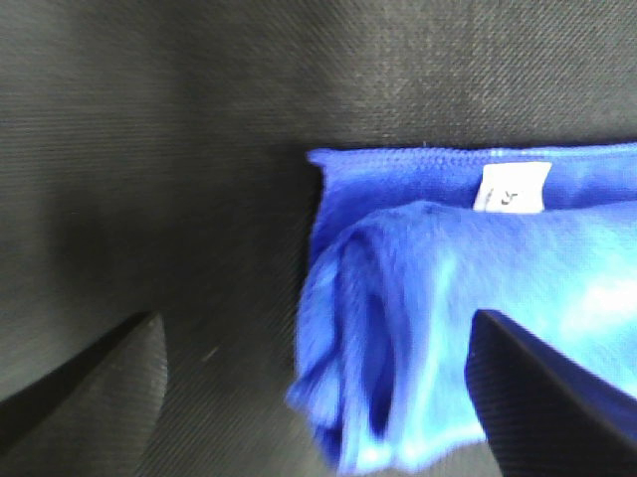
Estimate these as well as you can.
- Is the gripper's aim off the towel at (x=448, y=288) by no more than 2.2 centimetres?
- no
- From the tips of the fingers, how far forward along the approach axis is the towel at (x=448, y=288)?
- The towel at (x=448, y=288) is 19 millimetres ahead.
